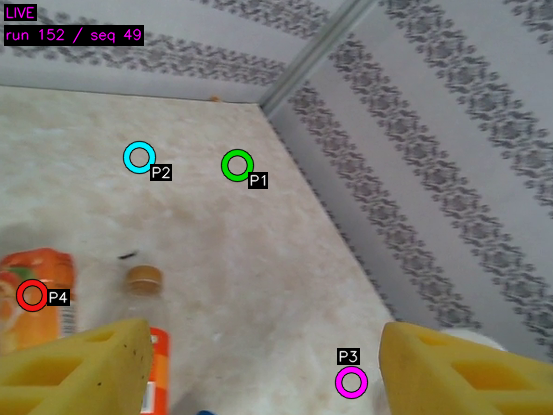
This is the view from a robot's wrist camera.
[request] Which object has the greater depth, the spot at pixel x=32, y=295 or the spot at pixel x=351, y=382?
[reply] the spot at pixel x=351, y=382
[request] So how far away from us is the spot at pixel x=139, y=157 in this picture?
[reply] about 511 millimeters
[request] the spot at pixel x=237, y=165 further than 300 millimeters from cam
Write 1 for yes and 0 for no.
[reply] 1
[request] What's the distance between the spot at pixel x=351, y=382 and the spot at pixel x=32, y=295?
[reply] about 444 millimeters
